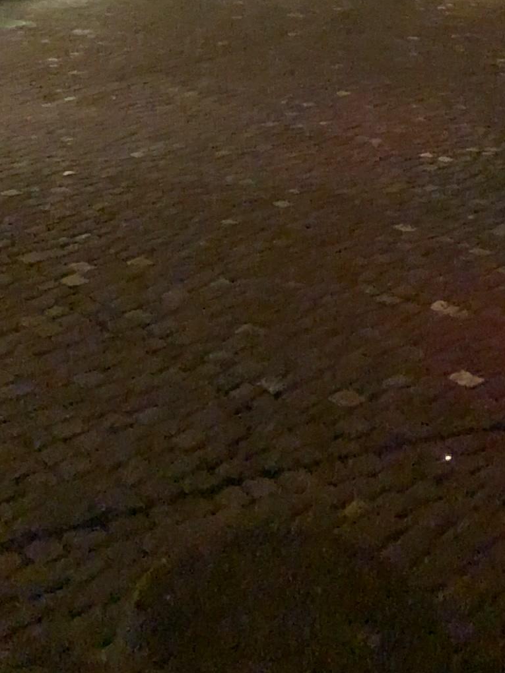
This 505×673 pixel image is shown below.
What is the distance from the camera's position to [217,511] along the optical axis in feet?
8.45

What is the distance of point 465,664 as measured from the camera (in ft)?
6.69

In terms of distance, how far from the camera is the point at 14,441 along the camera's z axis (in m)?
2.81

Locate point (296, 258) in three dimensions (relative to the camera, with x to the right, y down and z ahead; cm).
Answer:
(18, -31, 413)

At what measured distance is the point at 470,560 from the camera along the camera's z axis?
2.40 meters

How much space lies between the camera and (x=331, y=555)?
1.72m

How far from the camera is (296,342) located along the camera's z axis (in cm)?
344

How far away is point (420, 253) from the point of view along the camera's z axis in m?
4.23

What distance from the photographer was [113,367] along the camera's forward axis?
322cm

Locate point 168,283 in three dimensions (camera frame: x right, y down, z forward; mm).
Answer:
(-310, -196, 3838)

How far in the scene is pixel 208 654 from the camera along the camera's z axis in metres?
1.49

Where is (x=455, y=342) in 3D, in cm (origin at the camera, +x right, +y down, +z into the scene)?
(68, 2, 349)
